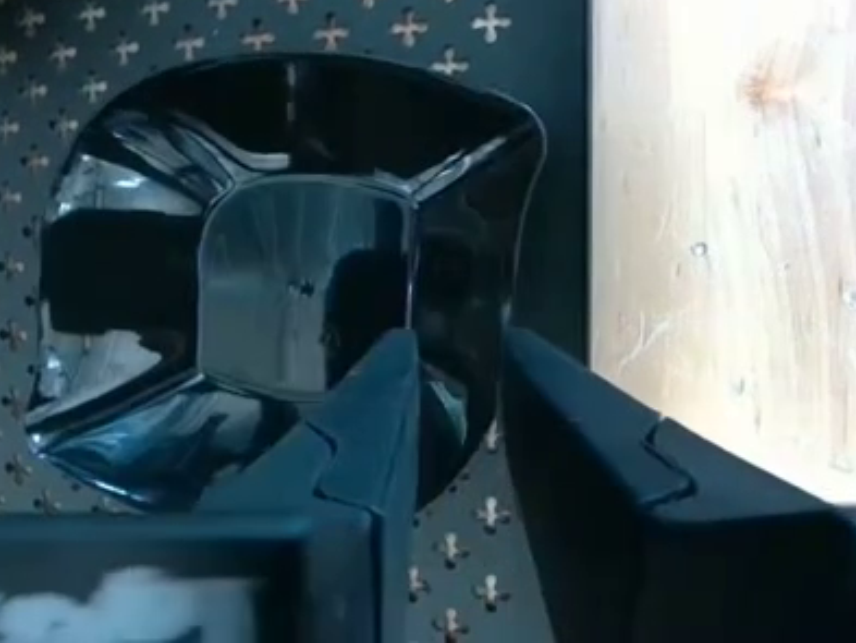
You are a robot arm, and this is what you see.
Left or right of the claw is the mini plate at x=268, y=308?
left
